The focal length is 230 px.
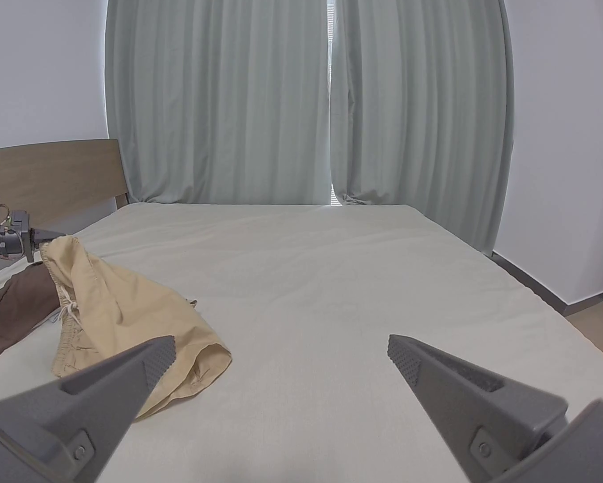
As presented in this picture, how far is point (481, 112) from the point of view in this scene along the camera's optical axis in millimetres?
1185

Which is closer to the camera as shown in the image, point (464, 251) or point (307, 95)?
point (464, 251)

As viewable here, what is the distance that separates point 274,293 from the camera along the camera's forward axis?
58.5 cm

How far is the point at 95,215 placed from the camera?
1.10m

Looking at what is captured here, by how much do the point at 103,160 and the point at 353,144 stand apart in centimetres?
160.3

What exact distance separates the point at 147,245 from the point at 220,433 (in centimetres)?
76.6

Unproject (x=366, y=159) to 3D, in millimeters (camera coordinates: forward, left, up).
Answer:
(1331, -404, 490)

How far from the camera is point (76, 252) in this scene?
349mm

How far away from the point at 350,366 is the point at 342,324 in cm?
11.1

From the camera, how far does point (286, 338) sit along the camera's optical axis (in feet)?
1.47

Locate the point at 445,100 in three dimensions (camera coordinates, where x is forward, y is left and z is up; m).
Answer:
(1.177, -0.938, 0.868)

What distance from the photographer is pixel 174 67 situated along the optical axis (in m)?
1.06

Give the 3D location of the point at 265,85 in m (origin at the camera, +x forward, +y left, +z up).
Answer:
(1.157, 0.200, 0.907)

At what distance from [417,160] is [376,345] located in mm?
1316

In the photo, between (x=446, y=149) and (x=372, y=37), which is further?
(x=446, y=149)

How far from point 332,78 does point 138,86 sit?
124.0 cm

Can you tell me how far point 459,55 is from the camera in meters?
1.04

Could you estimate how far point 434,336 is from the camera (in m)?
0.44

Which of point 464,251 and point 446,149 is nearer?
point 464,251

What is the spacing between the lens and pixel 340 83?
116.0 cm

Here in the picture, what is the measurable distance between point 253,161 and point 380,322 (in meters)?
1.19
